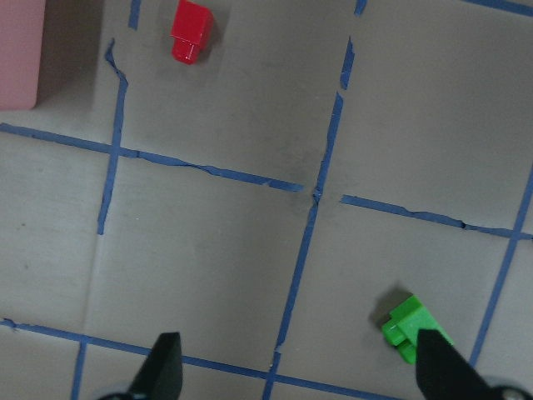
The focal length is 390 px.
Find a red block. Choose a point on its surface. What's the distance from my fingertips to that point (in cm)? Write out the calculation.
Where the fingertips would meet: pixel (296, 339), depth ≈ 16.0 cm
Red block: pixel (193, 21), depth ≈ 38.8 cm
Forward = object depth − fingertip depth = 38.8 − 16.0 = 22.8 cm
Right of the fingertips ≈ -8.7 cm
Down from the fingertips ≈ -23.7 cm
Straight-line distance = √(forward² + right² + down²) = √(22.8² + (-8.7)² + (-23.7)²) = 34.0 cm
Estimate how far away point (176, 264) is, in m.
0.464
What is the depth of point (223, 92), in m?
0.430
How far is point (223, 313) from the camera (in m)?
0.474
